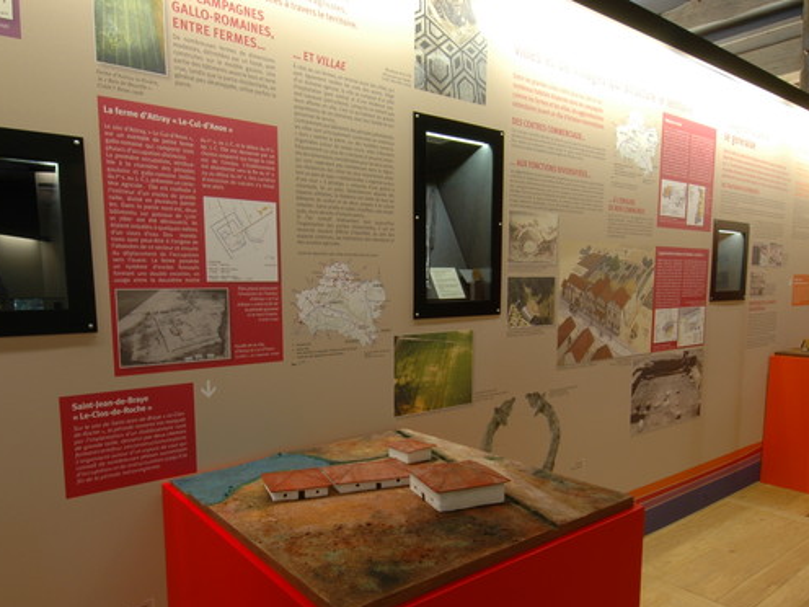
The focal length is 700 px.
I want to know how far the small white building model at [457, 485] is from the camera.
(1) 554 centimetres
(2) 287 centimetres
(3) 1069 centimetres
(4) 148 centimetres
4
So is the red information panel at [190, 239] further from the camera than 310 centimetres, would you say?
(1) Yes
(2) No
2
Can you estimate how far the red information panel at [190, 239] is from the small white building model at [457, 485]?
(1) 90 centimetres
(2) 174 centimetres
1
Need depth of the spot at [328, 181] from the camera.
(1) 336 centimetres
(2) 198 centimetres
2
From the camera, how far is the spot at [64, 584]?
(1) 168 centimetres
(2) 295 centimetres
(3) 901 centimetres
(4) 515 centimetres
1
